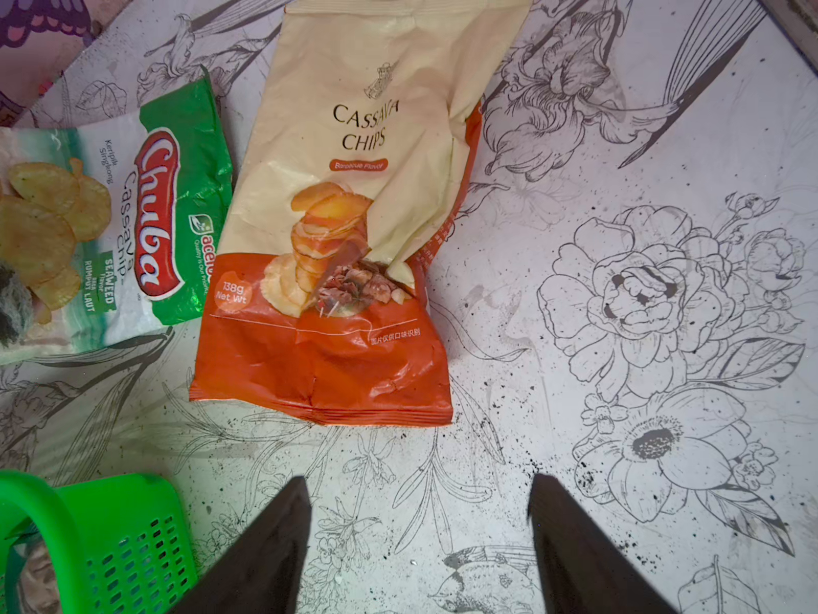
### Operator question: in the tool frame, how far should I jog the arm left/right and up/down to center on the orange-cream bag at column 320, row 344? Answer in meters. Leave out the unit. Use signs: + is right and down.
(-0.069, 0.037)

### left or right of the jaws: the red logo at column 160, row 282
left

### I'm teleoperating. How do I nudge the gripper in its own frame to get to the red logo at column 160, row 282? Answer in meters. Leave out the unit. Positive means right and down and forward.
(-0.210, 0.022, 0.187)

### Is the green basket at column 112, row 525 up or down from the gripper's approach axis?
down

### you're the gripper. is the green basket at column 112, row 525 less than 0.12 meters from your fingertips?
Nope

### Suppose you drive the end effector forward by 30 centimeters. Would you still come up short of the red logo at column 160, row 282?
Nope

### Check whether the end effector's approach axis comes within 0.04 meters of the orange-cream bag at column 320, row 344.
Nope

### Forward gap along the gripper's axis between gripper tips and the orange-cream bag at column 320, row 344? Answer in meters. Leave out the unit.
0.128

